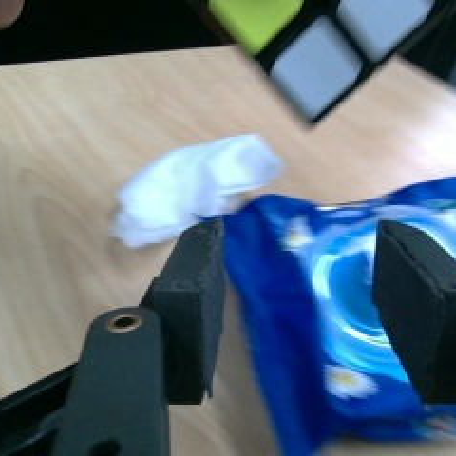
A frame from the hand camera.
I need the length of the white wad at (192, 187).
A. 158 mm
B. 103 mm
-> B
i need the depth for the cube at (322, 37)
A. 116 mm
B. 307 mm
C. 189 mm
-> A
Can you see whether the blue packet at (350, 301) or the white wad at (192, 187) is farther from the camera?
A. the white wad
B. the blue packet
-> A
Can you estimate how far the blue packet at (350, 301) is from the white wad at (192, 187)?
A. 175 mm
B. 67 mm
C. 108 mm
D. 283 mm
-> C
